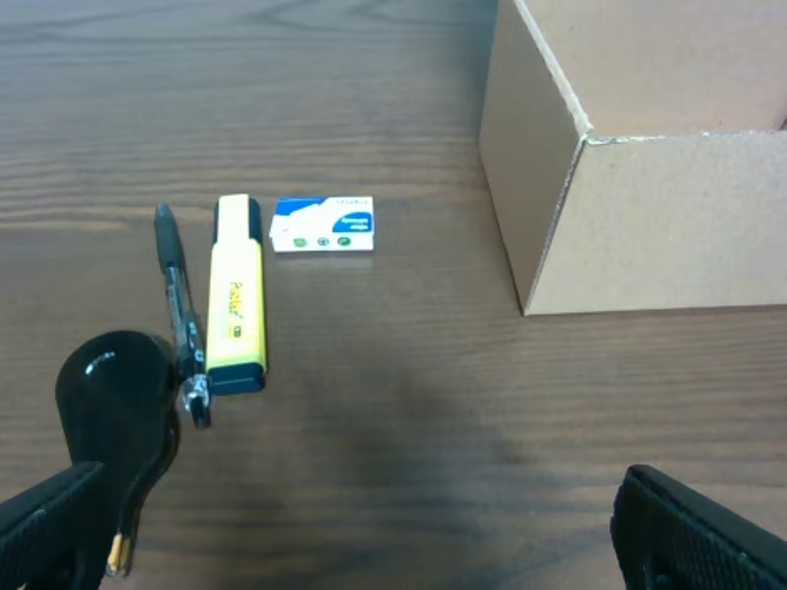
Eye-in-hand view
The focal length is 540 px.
gripper aperture needed for the yellow highlighter? (Unit: inches) Digits only. 1.0
How distant is the dark pen at (194, 395) from the yellow highlighter at (234, 301)? (Unit: inches) Digits only. 1.9
Depth of the yellow highlighter from the viewer? (Unit: inches) Digits only. 9.8
